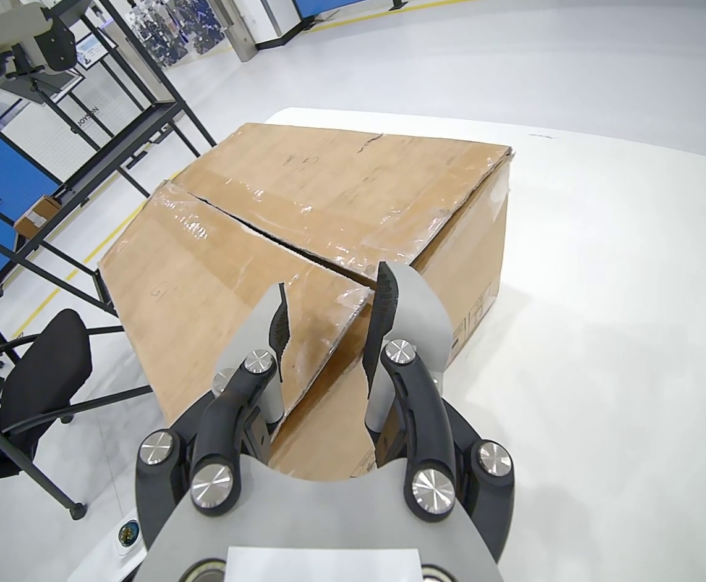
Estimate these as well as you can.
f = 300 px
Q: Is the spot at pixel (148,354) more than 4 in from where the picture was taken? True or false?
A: True
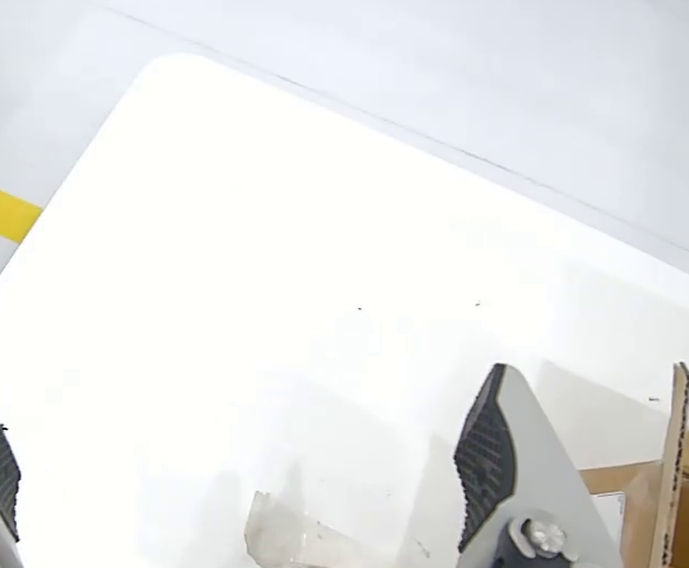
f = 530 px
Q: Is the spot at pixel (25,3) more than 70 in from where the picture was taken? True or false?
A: False
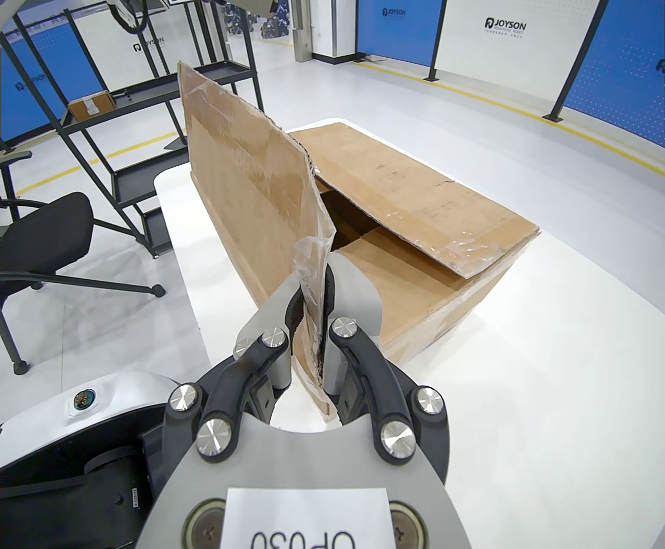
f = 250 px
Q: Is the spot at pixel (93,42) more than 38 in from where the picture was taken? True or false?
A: True
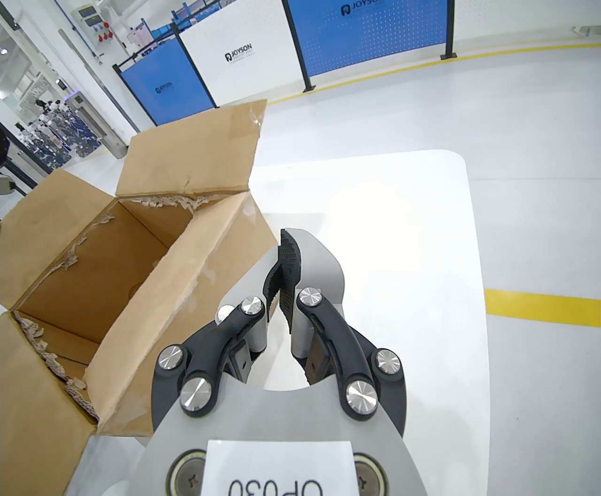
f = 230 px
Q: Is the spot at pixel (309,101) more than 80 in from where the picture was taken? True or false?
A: True
